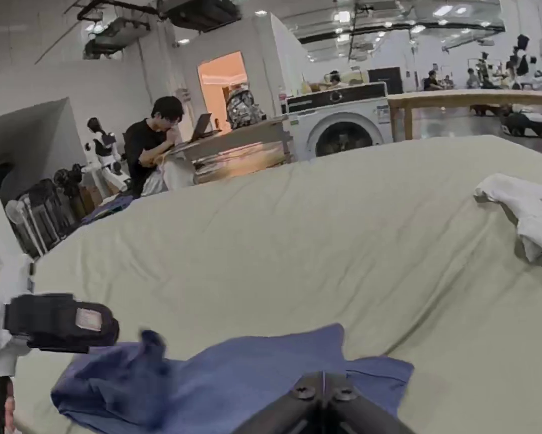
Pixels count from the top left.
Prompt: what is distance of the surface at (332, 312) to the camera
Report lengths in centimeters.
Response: 33.6 cm

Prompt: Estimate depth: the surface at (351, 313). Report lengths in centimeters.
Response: 32.2 cm

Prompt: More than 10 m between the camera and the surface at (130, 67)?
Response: no

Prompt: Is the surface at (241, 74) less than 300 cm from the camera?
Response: no

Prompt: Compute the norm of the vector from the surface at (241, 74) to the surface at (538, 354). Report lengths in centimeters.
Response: 712.3 cm

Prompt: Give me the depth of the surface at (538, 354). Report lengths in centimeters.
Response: 16.7 cm

